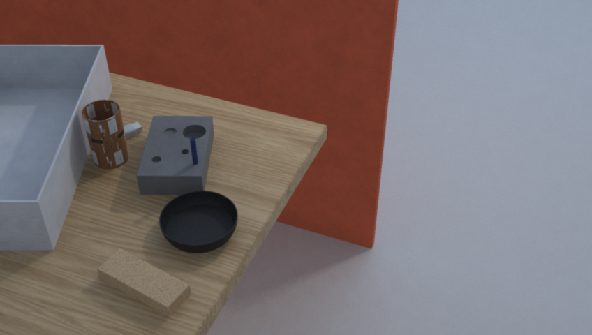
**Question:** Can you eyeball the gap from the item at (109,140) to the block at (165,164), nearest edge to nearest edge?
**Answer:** 3.2 cm

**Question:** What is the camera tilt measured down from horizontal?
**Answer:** 40°

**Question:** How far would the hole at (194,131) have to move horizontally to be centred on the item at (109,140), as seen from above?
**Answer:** 12.7 cm

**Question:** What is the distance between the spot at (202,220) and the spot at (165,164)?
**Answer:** 10.2 cm

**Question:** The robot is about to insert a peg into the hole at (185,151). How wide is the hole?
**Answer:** 1.2 cm

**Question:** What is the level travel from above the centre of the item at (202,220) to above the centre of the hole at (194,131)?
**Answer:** 16.8 cm

